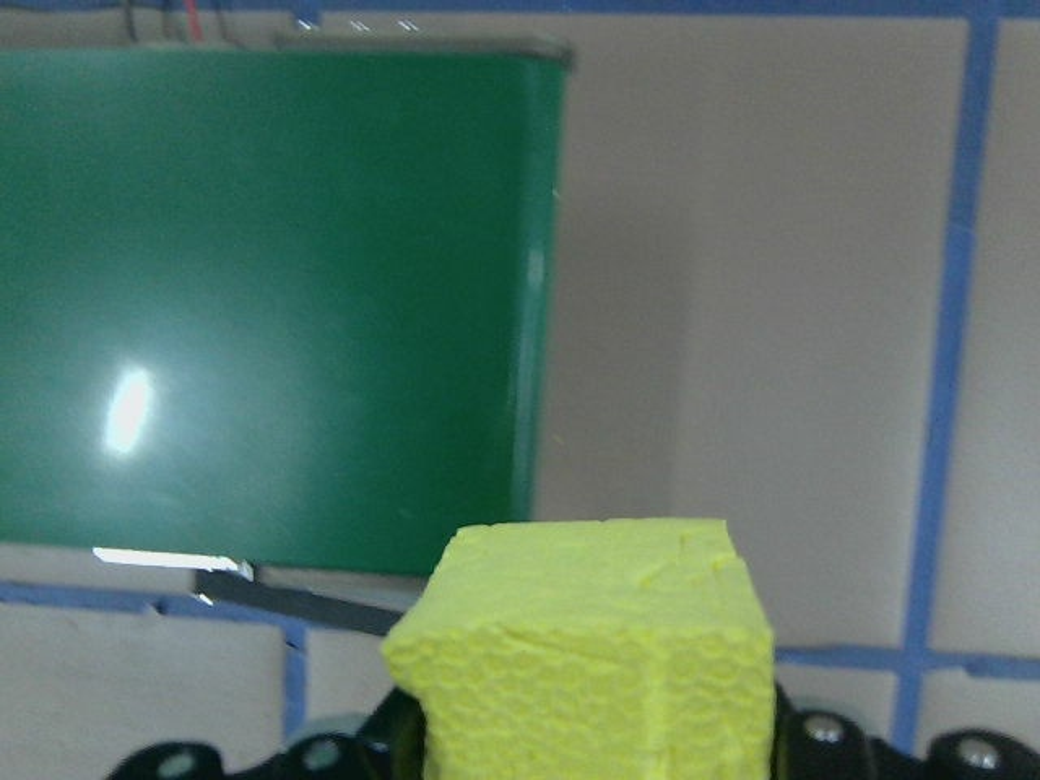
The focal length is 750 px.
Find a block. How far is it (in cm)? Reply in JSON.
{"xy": [582, 649], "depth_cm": 12.1}
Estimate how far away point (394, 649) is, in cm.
12.4
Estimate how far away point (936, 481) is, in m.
0.292
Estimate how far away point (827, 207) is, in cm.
27.6
